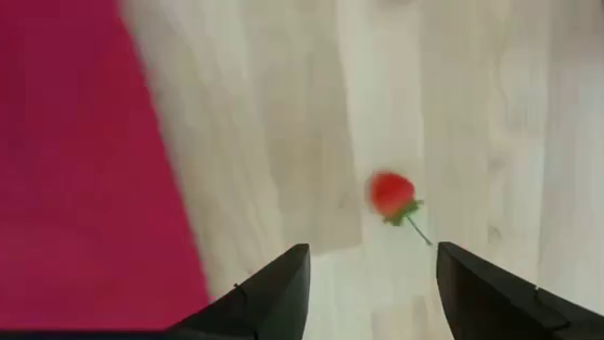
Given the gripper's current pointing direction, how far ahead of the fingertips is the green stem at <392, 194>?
I'd say 10.1 cm.
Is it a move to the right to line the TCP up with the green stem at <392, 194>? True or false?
true
